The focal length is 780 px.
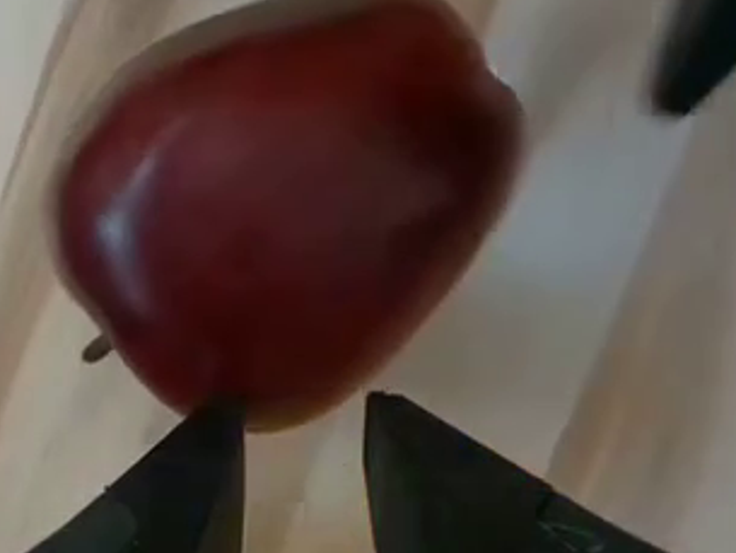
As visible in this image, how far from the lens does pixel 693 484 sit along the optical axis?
0.548 ft

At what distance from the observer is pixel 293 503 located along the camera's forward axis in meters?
0.17

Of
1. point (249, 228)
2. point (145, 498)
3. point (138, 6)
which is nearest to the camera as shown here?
point (145, 498)

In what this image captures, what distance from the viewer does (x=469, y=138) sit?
0.11 metres

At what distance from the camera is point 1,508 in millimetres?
169

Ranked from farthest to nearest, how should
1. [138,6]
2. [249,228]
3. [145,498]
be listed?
[138,6], [249,228], [145,498]

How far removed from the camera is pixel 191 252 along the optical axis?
0.340ft

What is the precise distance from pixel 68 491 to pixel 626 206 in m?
0.13

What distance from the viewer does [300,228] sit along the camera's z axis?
10.4cm

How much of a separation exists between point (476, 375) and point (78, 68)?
10.7 centimetres

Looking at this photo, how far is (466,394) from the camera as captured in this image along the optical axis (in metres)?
0.17

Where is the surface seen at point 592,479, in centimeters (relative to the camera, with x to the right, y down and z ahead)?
(4.4, 4.1, 16.7)

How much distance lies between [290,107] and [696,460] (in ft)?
0.37

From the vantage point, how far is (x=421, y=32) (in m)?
0.11

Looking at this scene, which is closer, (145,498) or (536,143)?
(145,498)

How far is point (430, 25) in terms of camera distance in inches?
4.58

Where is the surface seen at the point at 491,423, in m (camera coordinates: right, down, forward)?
(0.024, 0.030, 0.167)

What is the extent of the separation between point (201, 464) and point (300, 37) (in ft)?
0.20

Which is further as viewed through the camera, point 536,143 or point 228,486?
point 536,143

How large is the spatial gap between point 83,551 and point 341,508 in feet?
0.37

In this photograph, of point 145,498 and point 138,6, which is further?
point 138,6

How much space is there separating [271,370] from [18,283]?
0.287ft

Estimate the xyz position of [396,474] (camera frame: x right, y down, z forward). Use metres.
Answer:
(0.003, 0.022, 0.089)
